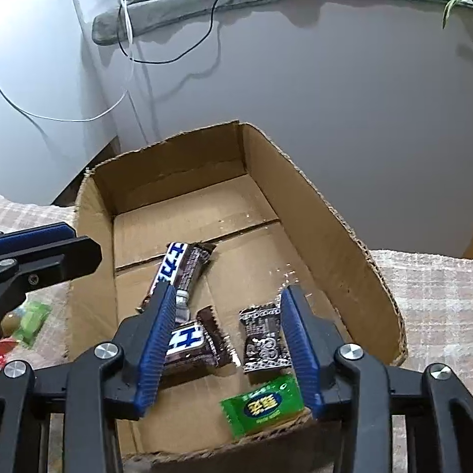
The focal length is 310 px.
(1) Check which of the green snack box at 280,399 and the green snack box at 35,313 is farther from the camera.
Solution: the green snack box at 35,313
